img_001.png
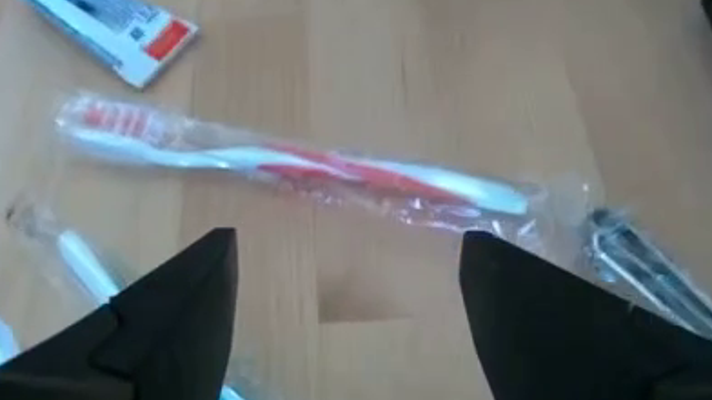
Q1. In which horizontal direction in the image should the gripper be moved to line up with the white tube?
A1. left

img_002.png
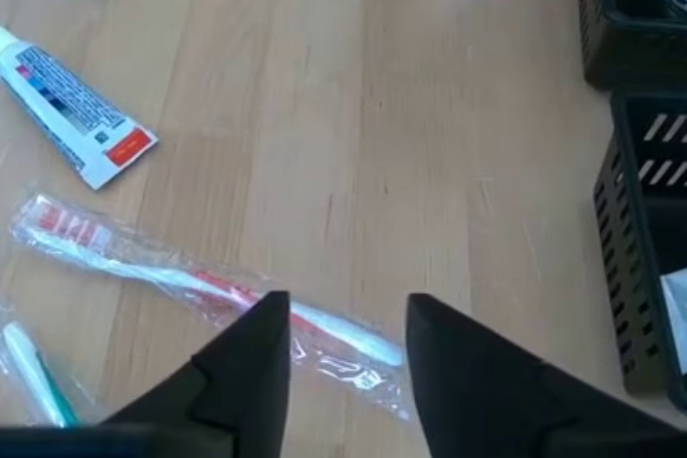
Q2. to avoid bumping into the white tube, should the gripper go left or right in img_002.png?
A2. right

